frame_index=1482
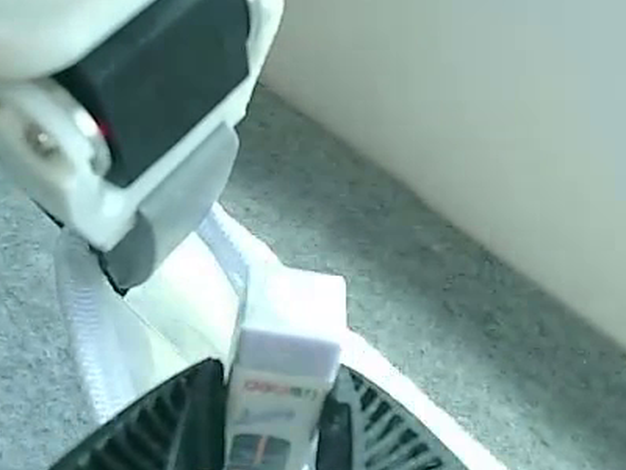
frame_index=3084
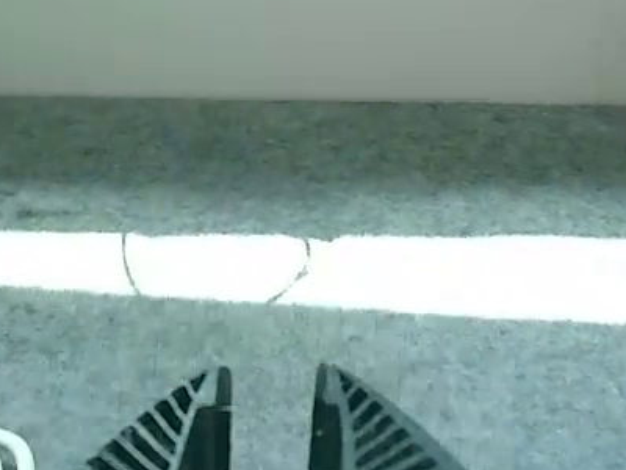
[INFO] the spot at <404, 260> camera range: 356 mm
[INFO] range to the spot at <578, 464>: 267 mm
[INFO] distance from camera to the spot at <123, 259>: 350 mm
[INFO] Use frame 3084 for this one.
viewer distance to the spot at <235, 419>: 278 mm
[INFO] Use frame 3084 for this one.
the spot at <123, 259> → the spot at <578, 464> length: 224 mm
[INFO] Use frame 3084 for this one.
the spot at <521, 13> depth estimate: 454 mm
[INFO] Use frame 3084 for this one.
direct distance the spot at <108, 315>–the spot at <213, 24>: 220 mm
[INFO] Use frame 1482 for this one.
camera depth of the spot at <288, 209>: 468 mm
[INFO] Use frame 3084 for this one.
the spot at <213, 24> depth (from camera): 453 mm
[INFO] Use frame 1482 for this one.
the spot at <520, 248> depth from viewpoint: 498 mm
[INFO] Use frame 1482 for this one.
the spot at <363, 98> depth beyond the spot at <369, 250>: 94 mm
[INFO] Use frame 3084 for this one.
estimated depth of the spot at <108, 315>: 320 mm
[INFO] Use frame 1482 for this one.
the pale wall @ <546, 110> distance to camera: 451 mm
